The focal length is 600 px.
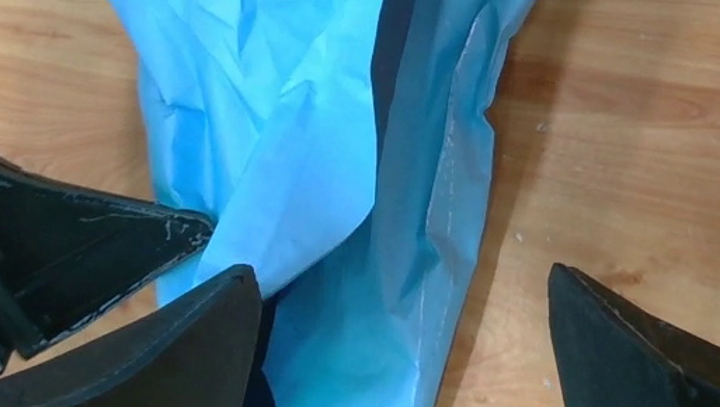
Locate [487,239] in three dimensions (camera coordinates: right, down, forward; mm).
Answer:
(48, 13, 223)

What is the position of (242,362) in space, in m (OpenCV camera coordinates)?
(-0.026, 0.035, 0.135)

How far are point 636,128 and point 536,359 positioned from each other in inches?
3.52

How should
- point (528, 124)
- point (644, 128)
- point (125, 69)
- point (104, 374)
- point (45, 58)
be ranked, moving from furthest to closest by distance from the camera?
1. point (45, 58)
2. point (125, 69)
3. point (528, 124)
4. point (644, 128)
5. point (104, 374)

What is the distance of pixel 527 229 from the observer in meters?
0.215

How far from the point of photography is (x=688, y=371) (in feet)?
0.254

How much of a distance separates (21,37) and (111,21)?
0.283 ft

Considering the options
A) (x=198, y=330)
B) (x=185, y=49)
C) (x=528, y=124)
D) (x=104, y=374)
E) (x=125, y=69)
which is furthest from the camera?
(x=125, y=69)

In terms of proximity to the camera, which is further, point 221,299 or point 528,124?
point 528,124

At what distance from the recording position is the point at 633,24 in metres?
0.191

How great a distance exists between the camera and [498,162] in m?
0.219

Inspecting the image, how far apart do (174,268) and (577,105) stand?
7.42 inches

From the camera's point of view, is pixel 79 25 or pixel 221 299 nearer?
pixel 221 299

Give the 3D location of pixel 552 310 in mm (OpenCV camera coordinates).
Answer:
(46, 25, 139)

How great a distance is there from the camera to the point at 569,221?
207mm

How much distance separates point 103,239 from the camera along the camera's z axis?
0.251 m

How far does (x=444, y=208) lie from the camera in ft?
0.711

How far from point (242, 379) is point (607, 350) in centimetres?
7.8

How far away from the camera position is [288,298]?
0.238 meters

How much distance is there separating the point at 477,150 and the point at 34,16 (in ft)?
0.971

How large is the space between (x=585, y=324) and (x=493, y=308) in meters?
0.112

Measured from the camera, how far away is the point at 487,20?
0.201 m

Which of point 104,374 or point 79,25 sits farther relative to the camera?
point 79,25
